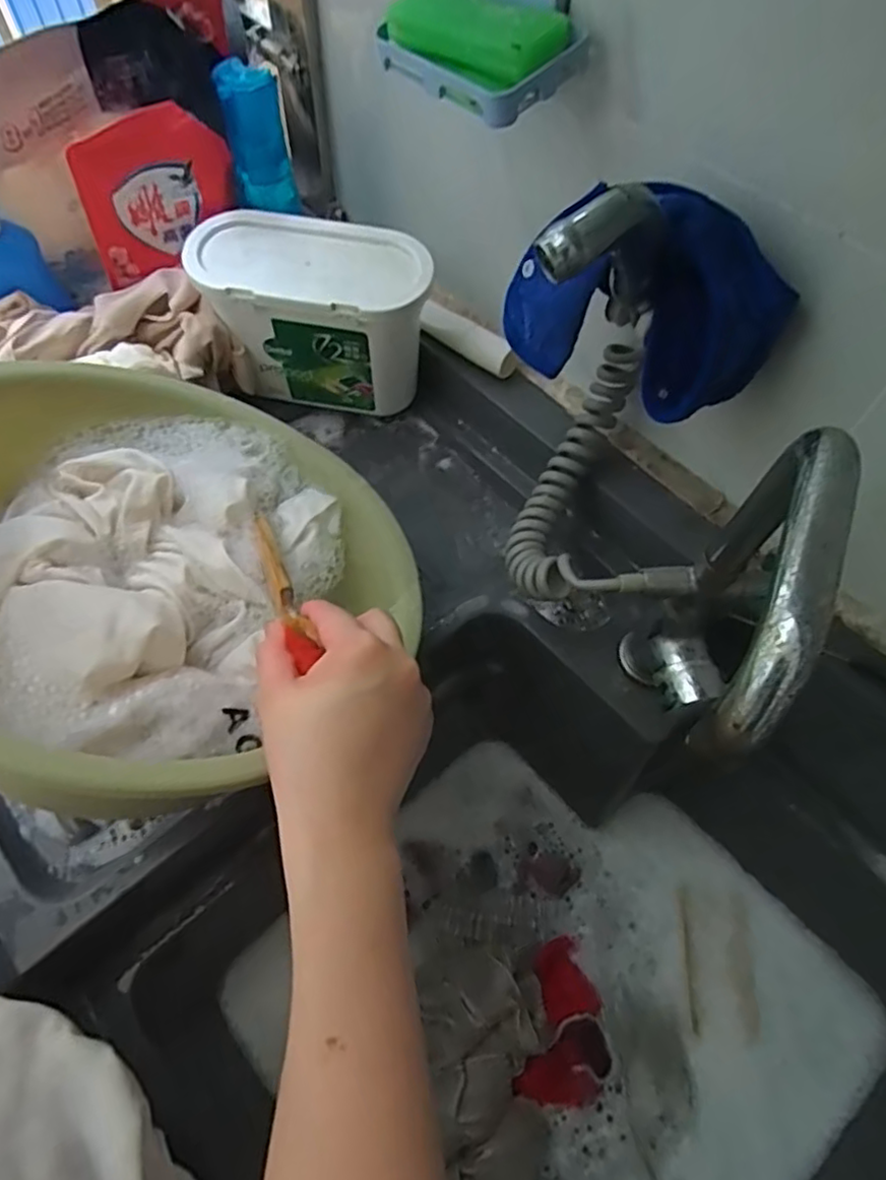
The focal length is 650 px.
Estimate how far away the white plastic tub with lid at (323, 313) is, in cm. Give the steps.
Endpoints: (184, 269), (434, 269)
True size ≈ 23.9 cm
Size in the image = 434 − 184 = 250 px
Depth = focal length × true size ÷ size in the image = 650 × 23.9 ÷ 250 = 62.1 cm
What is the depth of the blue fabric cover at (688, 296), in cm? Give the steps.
Endpoints: (531, 245), (766, 362)
True size ≈ 16.8 cm
Size in the image = √((766 − 531)² + (362 − 245)²) = 263 px
Depth = focal length × true size ÷ size in the image = 650 × 16.8 ÷ 263 = 41.5 cm
